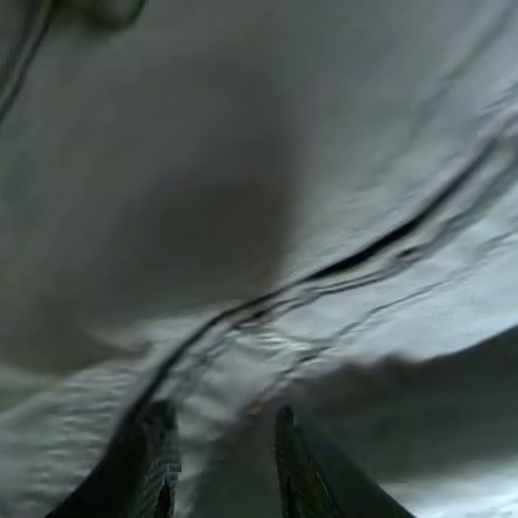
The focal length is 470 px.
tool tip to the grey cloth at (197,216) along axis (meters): 0.020
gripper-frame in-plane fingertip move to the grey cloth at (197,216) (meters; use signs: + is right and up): (-0.005, 0.037)
